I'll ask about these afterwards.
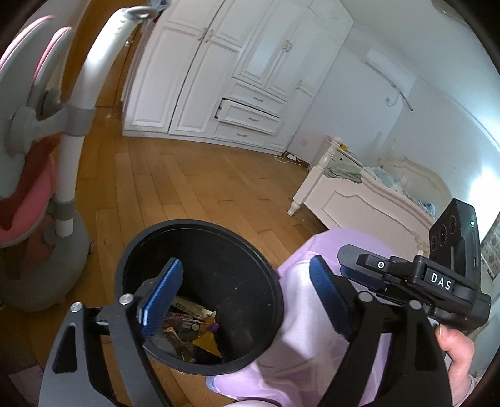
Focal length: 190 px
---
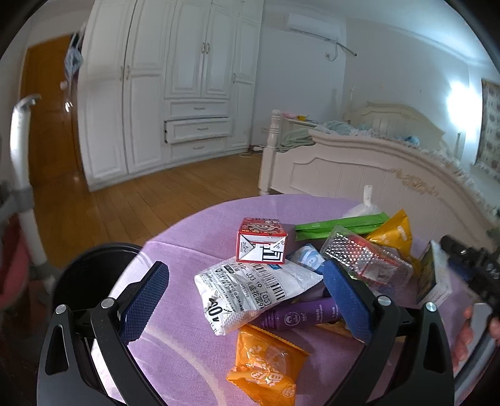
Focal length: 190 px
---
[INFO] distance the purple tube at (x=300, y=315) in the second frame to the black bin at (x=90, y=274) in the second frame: 43 centimeters
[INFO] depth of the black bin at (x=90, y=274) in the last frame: 31 centimeters
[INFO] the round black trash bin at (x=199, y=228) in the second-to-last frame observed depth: 37 centimeters
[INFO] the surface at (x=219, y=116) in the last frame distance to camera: 217 centimeters
